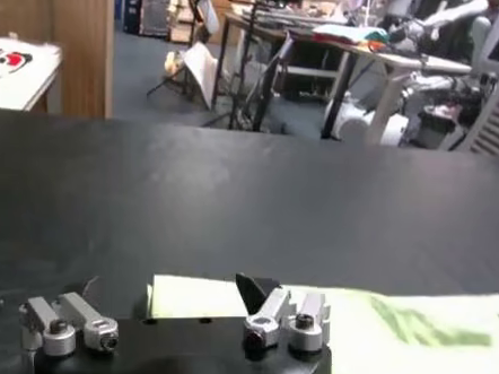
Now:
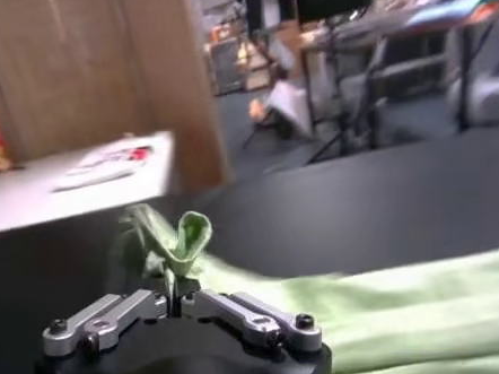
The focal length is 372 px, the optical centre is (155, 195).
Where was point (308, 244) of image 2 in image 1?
[128, 194]
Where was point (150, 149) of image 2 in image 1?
[27, 58]
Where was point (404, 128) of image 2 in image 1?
[285, 124]
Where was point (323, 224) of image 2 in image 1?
[151, 180]
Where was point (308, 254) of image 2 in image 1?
[123, 203]
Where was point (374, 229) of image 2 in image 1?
[189, 196]
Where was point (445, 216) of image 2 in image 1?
[248, 200]
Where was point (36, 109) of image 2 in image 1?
out of view
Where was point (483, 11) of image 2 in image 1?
[369, 45]
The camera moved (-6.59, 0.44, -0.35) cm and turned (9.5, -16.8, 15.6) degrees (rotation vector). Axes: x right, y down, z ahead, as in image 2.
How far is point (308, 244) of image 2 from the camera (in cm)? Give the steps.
In image 1: (128, 194)
Lens distortion: small
Corrected for the turn = (128, 194) rotated by (-9.5, 16.8, -15.6) degrees = (247, 249)
Shift in x = 247 - 308 = -61 px
Pixels from centre = 247 - 155 = 92 px
Depth = (focal length · move right - pixels from centre · move ahead) / shift = (372 · (-6.59) - 92 · (-0.35)) / (-61) = (-2451.48 - (-32.2)) / (-61) = -2419.28 / (-61) = 39.7 cm
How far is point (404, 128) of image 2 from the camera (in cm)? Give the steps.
In image 1: (285, 124)
Lens distortion: small
Corrected for the turn = (285, 124) rotated by (-9.5, 16.8, -15.6) degrees = (398, 128)
Shift in x = 398 - 404 = -6 px, too small to triangulate
Estimated depth ≈ 275.8 cm
